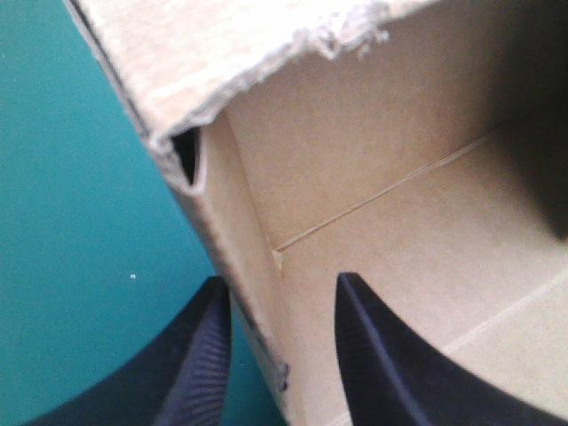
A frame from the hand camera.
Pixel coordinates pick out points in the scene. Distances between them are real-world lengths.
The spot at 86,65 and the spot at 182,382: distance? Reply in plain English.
That's roughly 32.5 cm.

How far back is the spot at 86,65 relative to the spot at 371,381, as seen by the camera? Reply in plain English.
Something like 25.4 cm.

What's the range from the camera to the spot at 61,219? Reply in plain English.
32.9 cm from the camera.

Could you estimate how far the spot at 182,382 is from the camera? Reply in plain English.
7.0 cm from the camera.

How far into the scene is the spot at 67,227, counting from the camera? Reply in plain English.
That's 32.8 cm.

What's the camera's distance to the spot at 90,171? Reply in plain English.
Somewhere near 33.1 cm.

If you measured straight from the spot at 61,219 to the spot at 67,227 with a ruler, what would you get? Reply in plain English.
I get 0.8 cm.

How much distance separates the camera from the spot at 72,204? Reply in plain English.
It's roughly 33.0 cm from the lens.

